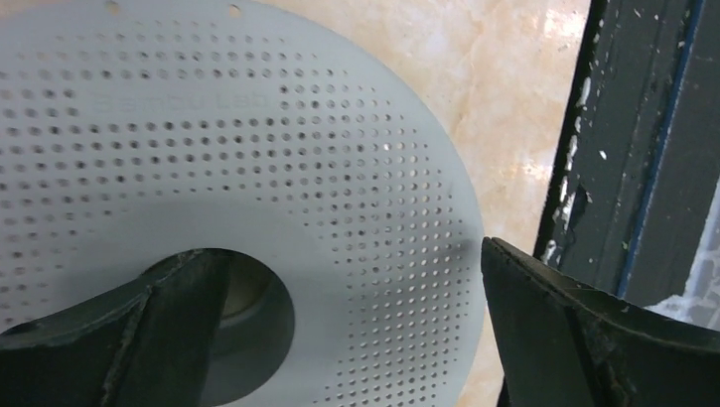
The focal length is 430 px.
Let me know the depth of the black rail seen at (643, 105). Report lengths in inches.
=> 9.7 in
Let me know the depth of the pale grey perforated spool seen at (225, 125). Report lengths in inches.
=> 4.7 in
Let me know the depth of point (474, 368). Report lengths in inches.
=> 10.1 in
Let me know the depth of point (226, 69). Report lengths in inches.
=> 4.5 in
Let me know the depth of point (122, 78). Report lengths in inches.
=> 4.3 in
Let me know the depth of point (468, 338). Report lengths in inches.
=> 6.2 in
